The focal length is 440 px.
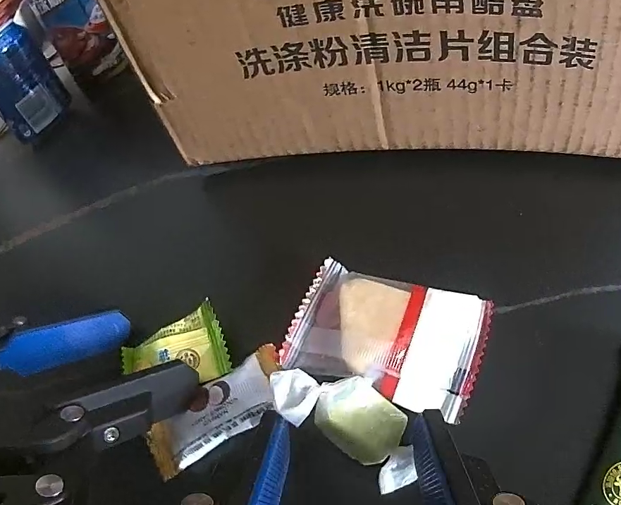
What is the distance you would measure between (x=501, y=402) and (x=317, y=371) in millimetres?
59

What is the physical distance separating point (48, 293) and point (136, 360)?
0.318 feet

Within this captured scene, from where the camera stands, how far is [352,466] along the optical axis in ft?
0.39

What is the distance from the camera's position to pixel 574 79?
0.13 metres

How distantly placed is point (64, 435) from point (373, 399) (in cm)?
8.6

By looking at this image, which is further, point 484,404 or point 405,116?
point 405,116

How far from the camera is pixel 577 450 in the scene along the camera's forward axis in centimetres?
10.2

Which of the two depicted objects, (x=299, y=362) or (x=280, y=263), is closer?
(x=299, y=362)

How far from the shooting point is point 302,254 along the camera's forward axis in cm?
17.2

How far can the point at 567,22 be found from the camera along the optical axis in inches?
4.47

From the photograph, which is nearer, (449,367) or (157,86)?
(449,367)

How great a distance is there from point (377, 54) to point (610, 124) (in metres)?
0.10

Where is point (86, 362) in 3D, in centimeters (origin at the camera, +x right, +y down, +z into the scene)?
(-10.2, 4.6, 17.3)

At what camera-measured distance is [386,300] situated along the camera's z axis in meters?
0.14

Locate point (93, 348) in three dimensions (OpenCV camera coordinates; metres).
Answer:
(-0.090, 0.037, 0.159)

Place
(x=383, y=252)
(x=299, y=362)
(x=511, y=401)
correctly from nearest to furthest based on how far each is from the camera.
1. (x=511, y=401)
2. (x=299, y=362)
3. (x=383, y=252)

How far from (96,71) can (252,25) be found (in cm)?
28.7

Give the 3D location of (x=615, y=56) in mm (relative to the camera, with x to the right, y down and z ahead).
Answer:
(105, -75, 116)

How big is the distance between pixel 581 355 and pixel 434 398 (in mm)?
52

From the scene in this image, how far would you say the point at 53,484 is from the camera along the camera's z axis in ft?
0.24

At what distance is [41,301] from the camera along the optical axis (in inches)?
8.12

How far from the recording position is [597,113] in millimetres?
138

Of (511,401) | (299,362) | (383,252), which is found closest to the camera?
(511,401)
